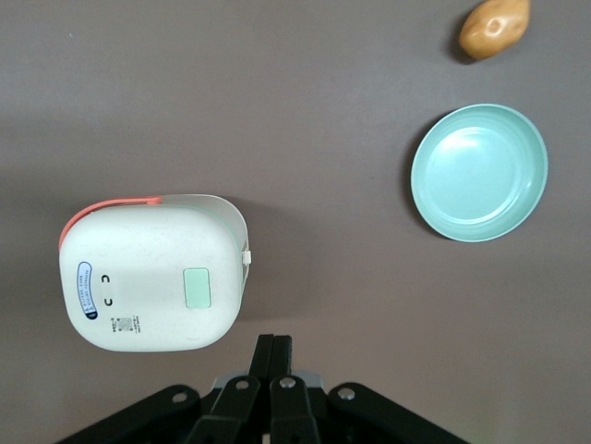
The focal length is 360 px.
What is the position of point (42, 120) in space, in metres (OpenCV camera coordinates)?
(-0.364, -0.145, 0.500)

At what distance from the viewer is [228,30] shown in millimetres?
485

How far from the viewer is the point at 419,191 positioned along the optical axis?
518mm

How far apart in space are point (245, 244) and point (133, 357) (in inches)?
11.66

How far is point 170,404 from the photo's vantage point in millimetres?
97

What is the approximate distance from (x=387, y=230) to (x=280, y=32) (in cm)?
32.3

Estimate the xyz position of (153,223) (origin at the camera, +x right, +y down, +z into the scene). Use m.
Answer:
(-0.145, 0.001, 0.354)

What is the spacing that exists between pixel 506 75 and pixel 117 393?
0.783 meters

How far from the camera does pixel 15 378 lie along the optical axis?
1.889ft

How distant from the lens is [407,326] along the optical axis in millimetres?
577

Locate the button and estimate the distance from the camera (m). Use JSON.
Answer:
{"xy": [196, 287], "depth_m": 0.364}

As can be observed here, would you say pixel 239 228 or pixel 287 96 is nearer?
pixel 239 228

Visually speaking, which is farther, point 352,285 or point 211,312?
point 352,285

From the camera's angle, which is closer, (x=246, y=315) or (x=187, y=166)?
(x=187, y=166)

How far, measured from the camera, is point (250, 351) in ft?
1.899

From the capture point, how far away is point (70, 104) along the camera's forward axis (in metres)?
0.497

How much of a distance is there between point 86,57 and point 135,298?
0.352m

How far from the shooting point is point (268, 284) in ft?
1.828
